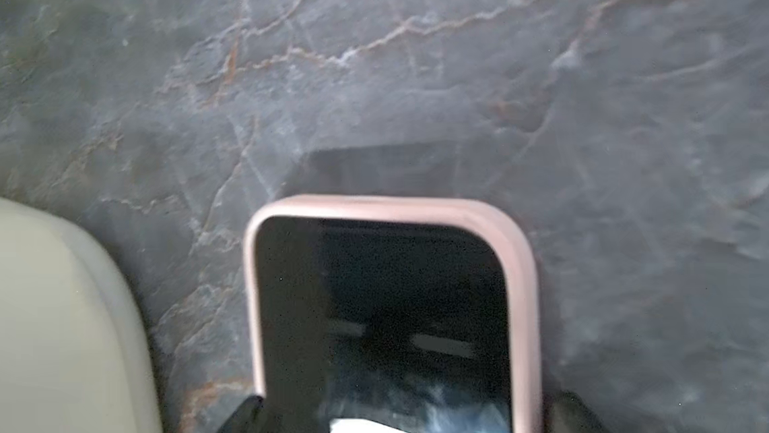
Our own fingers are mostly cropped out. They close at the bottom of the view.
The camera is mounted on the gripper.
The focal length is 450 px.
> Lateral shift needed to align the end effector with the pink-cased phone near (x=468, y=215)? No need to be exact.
right by 0.01 meters
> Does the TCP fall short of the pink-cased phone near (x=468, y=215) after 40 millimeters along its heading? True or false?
false
